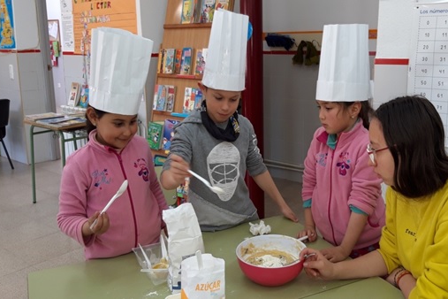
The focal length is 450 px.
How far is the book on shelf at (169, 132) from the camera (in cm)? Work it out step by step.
Edge pixels: (173, 119), (162, 149)
Real size across the line of sight ~ 26.8 cm
Size in the image = sqrt((173 - 162)**2 + (149 - 119)**2) = 32 px
Distance from the camera = focal length * real size / size in the image = 450 * 26.8 / 32 = 376.9 cm
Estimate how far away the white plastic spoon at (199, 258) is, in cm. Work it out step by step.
Edge pixels: (198, 250), (200, 269)
Real size across the line of sight ~ 4.2 cm
Size in the image = sqrt((200 - 198)**2 + (269 - 250)**2) = 19 px
Distance from the camera = focal length * real size / size in the image = 450 * 4.2 / 19 = 99.5 cm
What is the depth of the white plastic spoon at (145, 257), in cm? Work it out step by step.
Edge pixels: (140, 245), (151, 269)
Real size across the line of sight ~ 7.5 cm
Size in the image = sqrt((151 - 140)**2 + (269 - 245)**2) = 26 px
Distance from the camera = focal length * real size / size in the image = 450 * 7.5 / 26 = 129.8 cm
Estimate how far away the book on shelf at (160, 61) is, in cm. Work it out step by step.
Edge pixels: (160, 48), (160, 73)
Real size across the line of sight ~ 22.3 cm
Size in the image = 73 - 48 = 25 px
Distance from the camera = focal length * real size / size in the image = 450 * 22.3 / 25 = 401.4 cm
